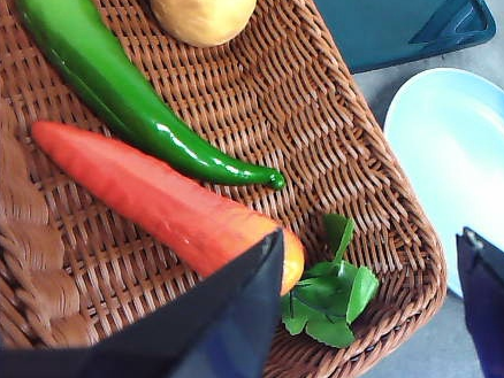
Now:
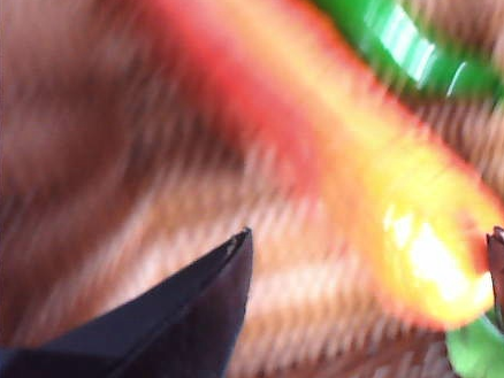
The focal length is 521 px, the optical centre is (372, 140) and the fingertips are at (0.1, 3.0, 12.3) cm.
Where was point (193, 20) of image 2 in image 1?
[94, 173]
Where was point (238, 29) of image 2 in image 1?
[117, 172]
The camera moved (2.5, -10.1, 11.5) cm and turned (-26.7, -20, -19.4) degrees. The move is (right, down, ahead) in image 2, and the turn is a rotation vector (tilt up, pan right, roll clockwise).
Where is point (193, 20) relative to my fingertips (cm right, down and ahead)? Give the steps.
In image 1: (94, 173)
Lens distortion: small
Without the rotation = (94, 173) rotated by (26.7, 20, 19.4) degrees = (326, -136)
Shift in y = -136 - 20 = -156 px
Pixels from centre = -136 - 140 = -276 px
Depth = (focal length * move down - pixels from centre * move ahead) / shift = (521 * (-10.1) - (-276) * 11.5) / (-156) = (-5262.1 - (-3174)) / (-156) = -2088.1 / (-156) = 13.4 cm
Right of the camera = (x - centre x) * depth / focal length = (193 - 372) * 13.4 / 521 = -4.6 cm
Down from the camera = (y - centre y) * depth / focal length = (20 - 140) * 13.4 / 521 = -3.1 cm
Offset = (right, down, depth) - fingertips = (-4.6, -3.1, 13.4) - (0.1, 3.0, 12.3) = (-4.7, -6.1, 1.1) cm
Between the fingers? no
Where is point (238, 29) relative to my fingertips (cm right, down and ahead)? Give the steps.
In image 1: (117, 172)
Lens distortion: small
Without the rotation = (117, 172) rotated by (26.7, 20, 19.4) degrees = (346, -132)
Shift in y = -132 - 29 = -161 px
Pixels from centre = -132 - 140 = -272 px
Depth = (focal length * move down - pixels from centre * move ahead) / shift = (521 * (-10.1) - (-272) * 11.5) / (-161) = (-5262.1 - (-3128)) / (-161) = -2134.1 / (-161) = 13.3 cm
Right of the camera = (x - centre x) * depth / focal length = (238 - 372) * 13.3 / 521 = -3.4 cm
Down from the camera = (y - centre y) * depth / focal length = (29 - 140) * 13.3 / 521 = -2.8 cm
Offset = (right, down, depth) - fingertips = (-3.4, -2.8, 13.3) - (0.1, 3.0, 12.3) = (-3.5, -5.8, 1.0) cm
Between the fingers? no
